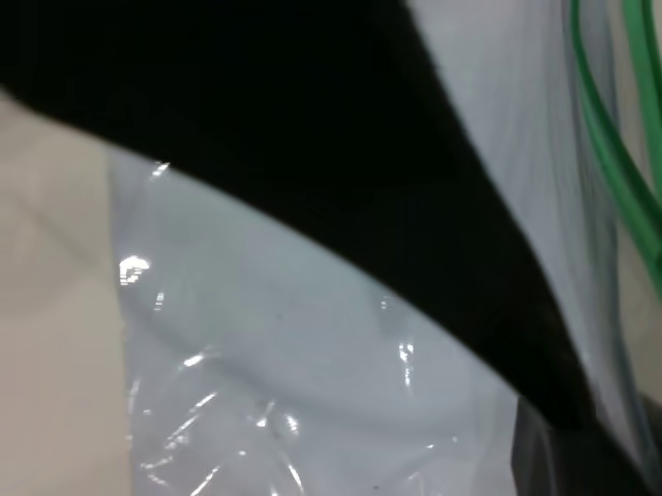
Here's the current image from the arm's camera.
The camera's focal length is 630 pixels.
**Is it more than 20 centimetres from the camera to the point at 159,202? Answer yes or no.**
yes

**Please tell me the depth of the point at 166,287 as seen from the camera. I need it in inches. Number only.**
9.7

